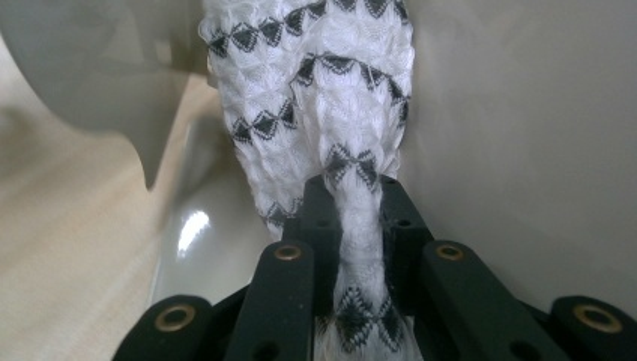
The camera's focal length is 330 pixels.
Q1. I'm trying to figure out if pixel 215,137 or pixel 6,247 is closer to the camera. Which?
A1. Pixel 6,247.

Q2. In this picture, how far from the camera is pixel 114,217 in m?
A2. Approximately 0.15 m.

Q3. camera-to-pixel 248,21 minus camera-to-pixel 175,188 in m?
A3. Approximately -0.06 m.

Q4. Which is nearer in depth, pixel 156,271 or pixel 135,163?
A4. Pixel 156,271.

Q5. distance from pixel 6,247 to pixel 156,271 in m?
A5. Approximately 0.06 m.

